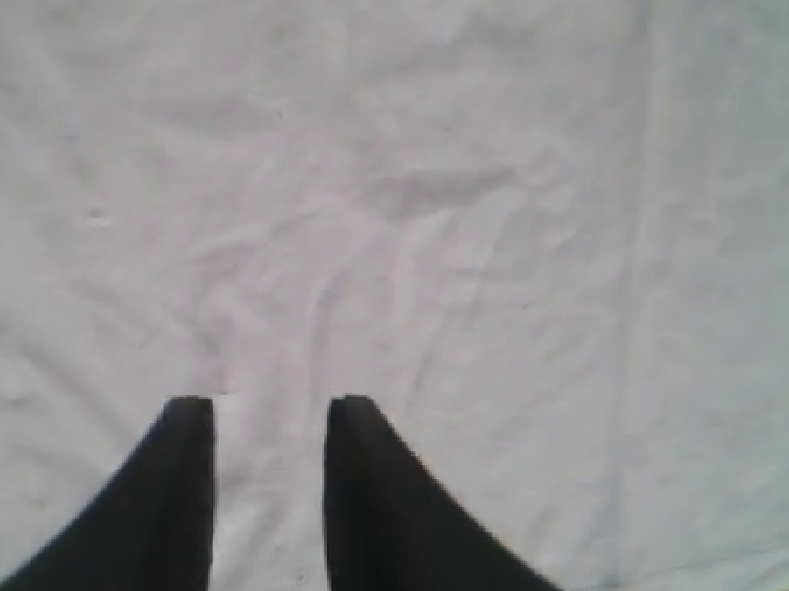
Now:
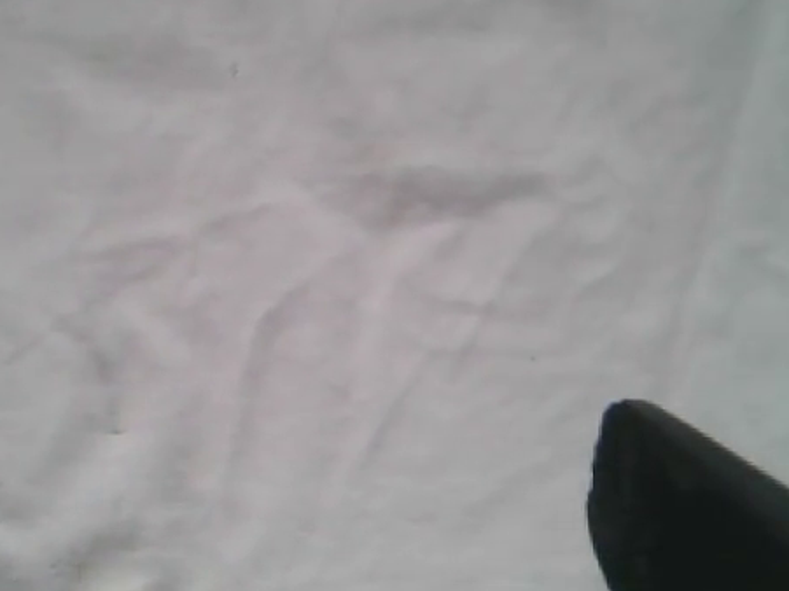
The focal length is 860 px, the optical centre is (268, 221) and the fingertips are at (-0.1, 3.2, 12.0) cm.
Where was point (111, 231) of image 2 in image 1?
[205, 241]
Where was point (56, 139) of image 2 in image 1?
[161, 177]
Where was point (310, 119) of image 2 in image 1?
[337, 144]
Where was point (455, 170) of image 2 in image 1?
[446, 171]
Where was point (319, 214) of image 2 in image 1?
[352, 213]
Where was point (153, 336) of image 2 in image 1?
[242, 317]
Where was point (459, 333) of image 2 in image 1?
[466, 293]
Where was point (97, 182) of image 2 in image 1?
[192, 206]
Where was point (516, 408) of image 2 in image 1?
[518, 347]
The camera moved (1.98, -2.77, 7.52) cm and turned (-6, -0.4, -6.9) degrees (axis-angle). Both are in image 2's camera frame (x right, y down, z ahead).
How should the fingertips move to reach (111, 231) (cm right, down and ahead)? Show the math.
Same point in image 1: (205, 241)
Lens distortion: small
Corrected for the turn = (205, 241) rotated by (6, 0.4, 6.9) degrees = (214, 144)
Parallax in x = 214 − 111 = 103 px
Pixels from centre = 214 − 268 = -54 px
Depth = (focal length × move right − pixels from centre × move ahead) ÷ parallax = (860 × 1.98 − (-54) × 7.52) ÷ 103 = (1702.8 − (-406.08)) ÷ 103 = 2108.88 ÷ 103 = 20.5 cm
Right of the camera = (x − centre x) × depth ÷ focal length = (111 − 268) × 20.5 ÷ 860 = -3.7 cm
Down from the camera = (y − centre y) × depth ÷ focal length = (231 − 221) × 20.5 ÷ 860 = 0.2 cm
From the fingertips = (right, down, depth) − fingertips = (-3.7, 0.2, 20.5) − (-0.1, 3.2, 12.0) = (-3.6, -3.0, 8.5) cm
Is that point where the fingertips would close? no
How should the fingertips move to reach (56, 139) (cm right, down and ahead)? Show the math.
Same point in image 1: (161, 177)
Lens distortion: small
Corrected for the turn = (161, 177) rotated by (6, 0.4, 6.9) degrees = (177, 74)
Parallax in x = 177 − 56 = 121 px
Pixels from centre = 177 − 268 = -91 px
Depth = (focal length × move right − pixels from centre × move ahead) ÷ parallax = (860 × 1.98 − (-91) × 7.52) ÷ 121 = (1702.8 − (-684.32)) ÷ 121 = 2387.12 ÷ 121 = 19.7 cm
Right of the camera = (x − centre x) × depth ÷ focal length = (56 − 268) × 19.7 ÷ 860 = -4.9 cm
Down from the camera = (y − centre y) × depth ÷ focal length = (139 − 221) × 19.7 ÷ 860 = -1.9 cm
From the fingertips = (right, down, depth) − fingertips = (-4.9, -1.9, 19.7) − (-0.1, 3.2, 12.0) = (-4.8, -5.1, 7.7) cm
Is that point where the fingertips would close? no
